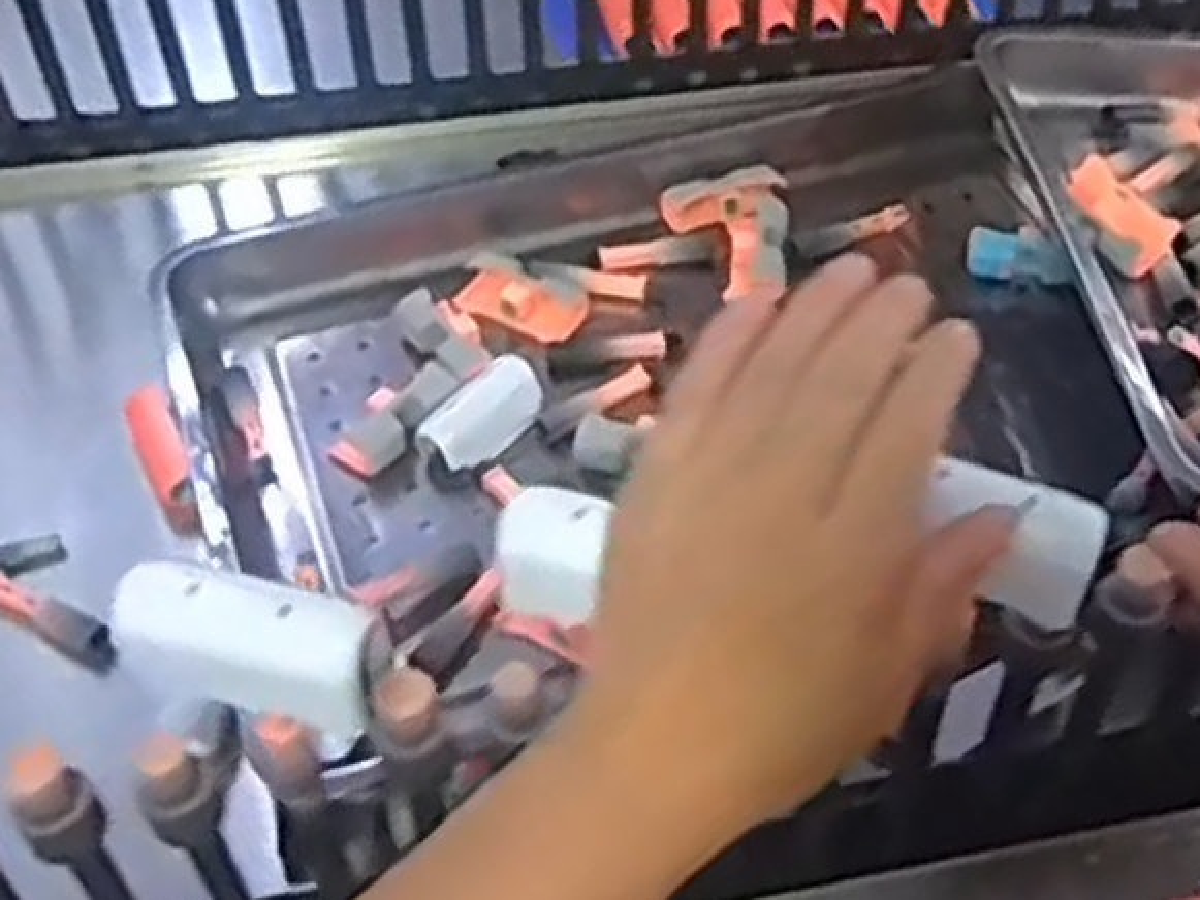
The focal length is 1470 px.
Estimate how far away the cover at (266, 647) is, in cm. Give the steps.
Edge pixels: (114, 593), (373, 688)
True span ≈ 8.1 cm
Apparent span = sqrt((373 - 114)^2 + (688 - 593)^2) = 276 px
Distance from the camera = focal length * true span / apparent span = 1470 * 8.1 / 276 = 43.1 cm
